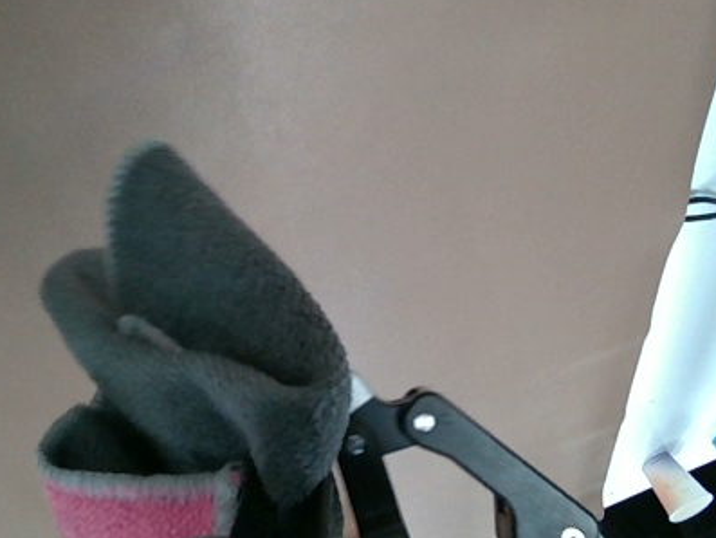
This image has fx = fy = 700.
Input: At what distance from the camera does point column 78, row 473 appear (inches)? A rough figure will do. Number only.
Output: 6
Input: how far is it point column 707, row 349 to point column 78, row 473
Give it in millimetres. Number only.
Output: 926
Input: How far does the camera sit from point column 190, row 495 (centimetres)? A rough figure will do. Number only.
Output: 15
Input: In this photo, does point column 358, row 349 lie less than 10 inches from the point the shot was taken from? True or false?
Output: false
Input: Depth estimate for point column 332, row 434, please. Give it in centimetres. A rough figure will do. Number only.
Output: 15
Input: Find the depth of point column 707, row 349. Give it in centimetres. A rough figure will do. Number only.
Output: 92
